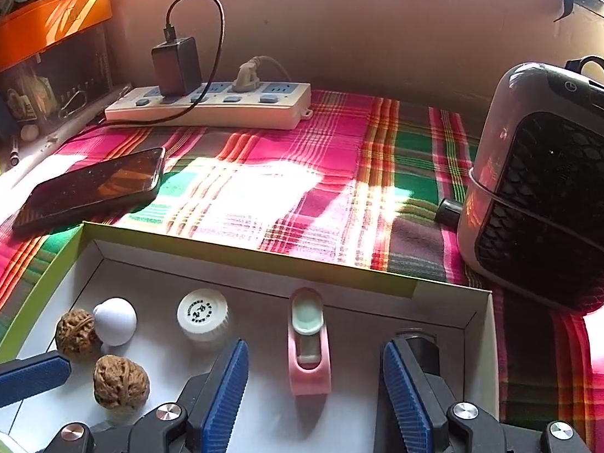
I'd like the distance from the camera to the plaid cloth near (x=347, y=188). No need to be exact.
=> Roughly 26 cm.
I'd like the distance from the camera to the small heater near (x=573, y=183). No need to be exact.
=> Roughly 12 cm.
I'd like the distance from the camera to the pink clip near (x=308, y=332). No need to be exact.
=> Roughly 15 cm.
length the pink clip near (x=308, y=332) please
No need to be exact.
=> I'd put the pink clip near (x=308, y=332) at 5 cm.
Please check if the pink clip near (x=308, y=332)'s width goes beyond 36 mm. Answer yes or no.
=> no
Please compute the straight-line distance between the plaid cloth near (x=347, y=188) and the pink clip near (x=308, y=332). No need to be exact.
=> Just about 14 cm.
